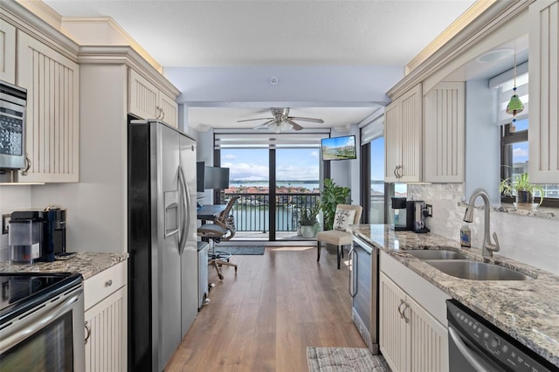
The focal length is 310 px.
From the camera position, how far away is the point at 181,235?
8.33 feet

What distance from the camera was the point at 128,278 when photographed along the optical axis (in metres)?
2.13

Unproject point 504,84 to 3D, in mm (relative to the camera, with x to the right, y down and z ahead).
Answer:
(1682, -761, 2299)

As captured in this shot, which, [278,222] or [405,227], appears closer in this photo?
[405,227]

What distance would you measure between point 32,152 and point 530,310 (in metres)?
2.51

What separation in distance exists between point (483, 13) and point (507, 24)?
0.14 meters

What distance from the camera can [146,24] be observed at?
2.33m

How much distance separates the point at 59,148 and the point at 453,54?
8.58 ft

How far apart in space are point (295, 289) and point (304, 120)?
8.58 ft

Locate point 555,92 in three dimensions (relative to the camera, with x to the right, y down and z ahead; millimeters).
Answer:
(1122, -381, 1247)

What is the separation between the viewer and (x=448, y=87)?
2.41m

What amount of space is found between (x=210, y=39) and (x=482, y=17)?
192cm

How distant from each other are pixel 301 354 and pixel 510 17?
8.50 ft

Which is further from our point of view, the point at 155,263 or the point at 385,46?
the point at 385,46

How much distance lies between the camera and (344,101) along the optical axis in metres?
3.18

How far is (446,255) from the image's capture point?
7.23 feet

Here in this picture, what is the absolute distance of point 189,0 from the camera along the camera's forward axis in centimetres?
203

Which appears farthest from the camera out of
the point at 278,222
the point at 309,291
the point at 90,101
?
the point at 278,222

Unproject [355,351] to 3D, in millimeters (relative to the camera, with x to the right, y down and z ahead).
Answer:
(617, 1351, 2510)

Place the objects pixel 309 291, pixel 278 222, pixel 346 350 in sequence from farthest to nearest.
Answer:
pixel 278 222
pixel 309 291
pixel 346 350

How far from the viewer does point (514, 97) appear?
1.92 metres

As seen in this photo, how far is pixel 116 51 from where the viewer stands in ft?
6.75

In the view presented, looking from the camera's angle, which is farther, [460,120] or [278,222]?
[278,222]
